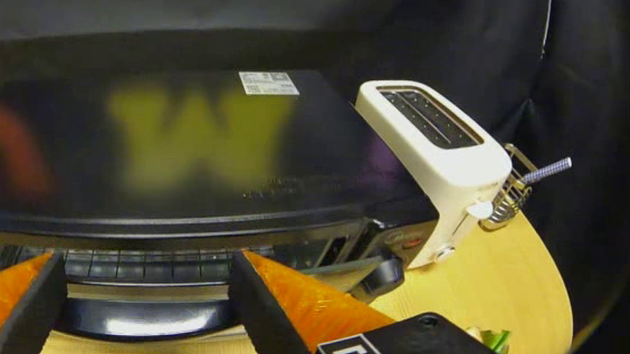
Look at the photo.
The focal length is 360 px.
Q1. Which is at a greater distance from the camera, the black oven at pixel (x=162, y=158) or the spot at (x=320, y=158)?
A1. spot at (x=320, y=158)

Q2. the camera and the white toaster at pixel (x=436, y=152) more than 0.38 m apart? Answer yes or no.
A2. no

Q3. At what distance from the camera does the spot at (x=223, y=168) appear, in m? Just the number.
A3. 0.180

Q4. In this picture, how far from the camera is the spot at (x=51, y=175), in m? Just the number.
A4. 0.142

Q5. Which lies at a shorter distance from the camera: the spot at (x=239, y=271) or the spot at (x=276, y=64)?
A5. spot at (x=239, y=271)

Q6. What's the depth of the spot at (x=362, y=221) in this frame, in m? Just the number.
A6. 0.174

